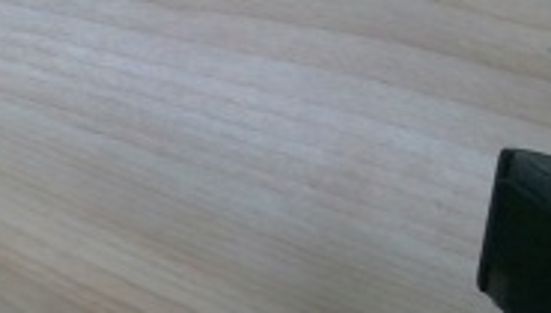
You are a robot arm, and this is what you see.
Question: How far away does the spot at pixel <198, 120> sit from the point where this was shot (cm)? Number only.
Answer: 13.7

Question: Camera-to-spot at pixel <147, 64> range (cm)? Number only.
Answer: 13.8

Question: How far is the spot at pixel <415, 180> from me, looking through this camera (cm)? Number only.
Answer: 14.1

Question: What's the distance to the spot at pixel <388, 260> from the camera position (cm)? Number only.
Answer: 13.7

